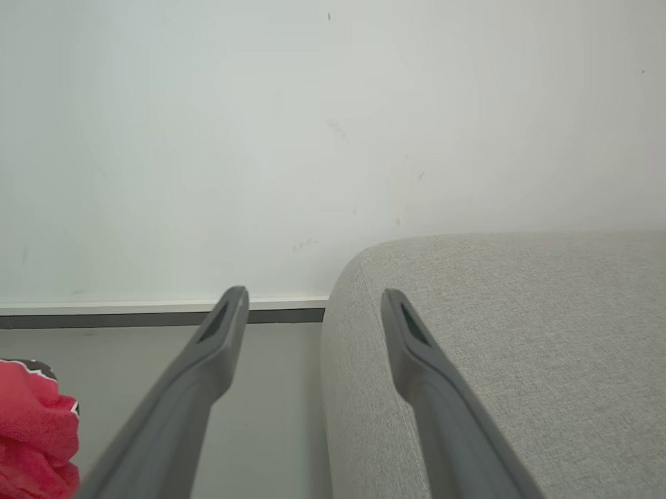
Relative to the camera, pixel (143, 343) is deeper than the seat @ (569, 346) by 46 centimetres.
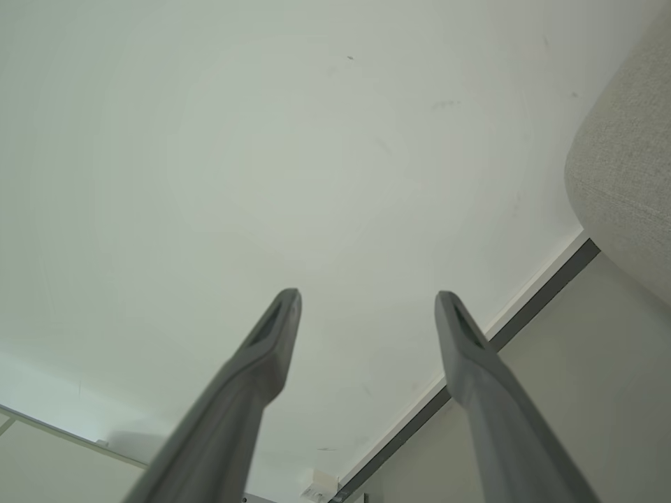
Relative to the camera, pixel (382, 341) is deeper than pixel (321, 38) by 23 centimetres.
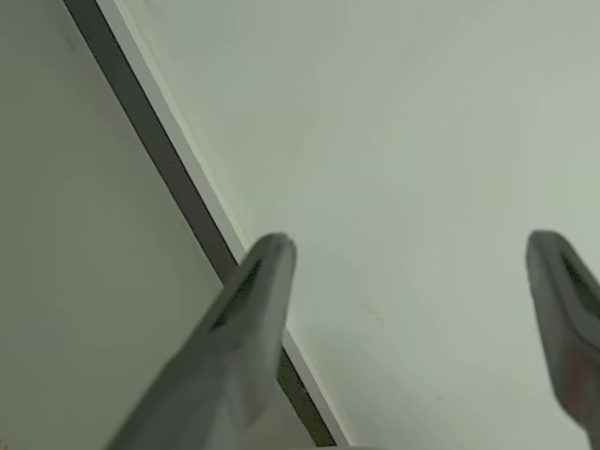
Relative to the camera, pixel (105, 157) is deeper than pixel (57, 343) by 10 centimetres.
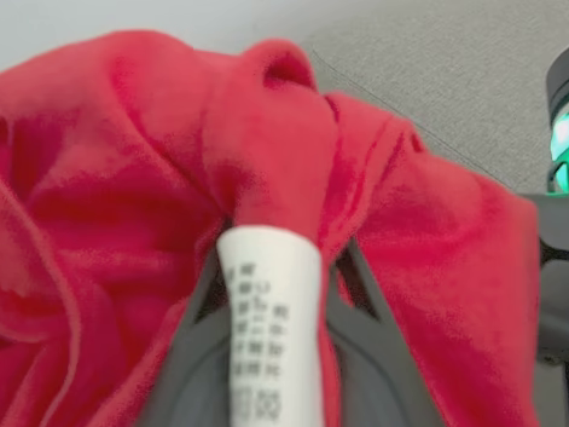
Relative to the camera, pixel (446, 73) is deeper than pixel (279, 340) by 47 centimetres.
